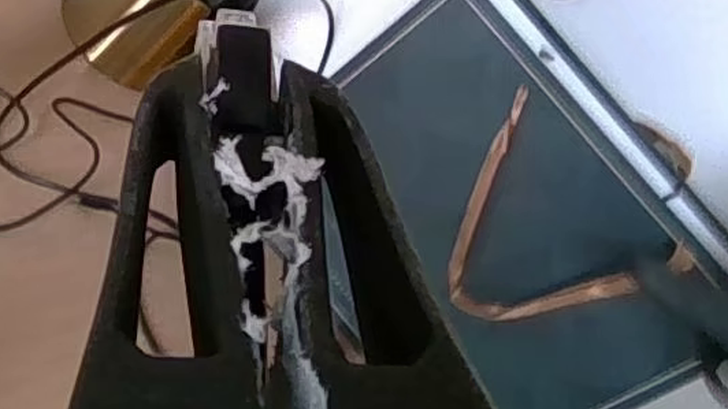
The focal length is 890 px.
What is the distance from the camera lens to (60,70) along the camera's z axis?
0.667m

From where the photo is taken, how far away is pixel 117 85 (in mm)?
719

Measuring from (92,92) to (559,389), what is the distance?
42.1 cm

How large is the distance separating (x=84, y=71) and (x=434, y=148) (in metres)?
0.283

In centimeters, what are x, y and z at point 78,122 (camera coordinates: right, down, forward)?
(-21.6, -6.1, 64.8)

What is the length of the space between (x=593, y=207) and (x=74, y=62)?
406 mm

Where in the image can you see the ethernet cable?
(240, 78)

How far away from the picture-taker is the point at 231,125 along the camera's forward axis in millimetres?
113

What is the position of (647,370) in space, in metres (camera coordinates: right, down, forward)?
(0.194, 0.115, 0.700)

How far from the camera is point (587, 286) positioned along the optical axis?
0.688 m

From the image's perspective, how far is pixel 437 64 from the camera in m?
0.696

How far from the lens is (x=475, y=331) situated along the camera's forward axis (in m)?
0.731

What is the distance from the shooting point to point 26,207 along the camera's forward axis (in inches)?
22.08

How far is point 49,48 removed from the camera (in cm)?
67.7
